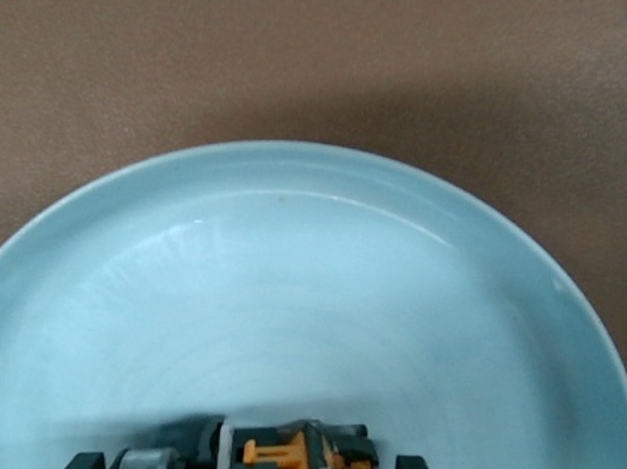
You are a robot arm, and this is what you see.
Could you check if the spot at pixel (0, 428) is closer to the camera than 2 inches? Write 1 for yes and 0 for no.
0
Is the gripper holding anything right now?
No, nothing can be seen held in the gripper.
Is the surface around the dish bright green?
No, it's brown.
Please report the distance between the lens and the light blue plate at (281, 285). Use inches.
5.7
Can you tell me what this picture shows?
A round, glossy light blue plate sits on a brown surface, with black, grey and orange mechanical parts at the bottom edge of the view.
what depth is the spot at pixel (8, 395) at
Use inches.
5.7
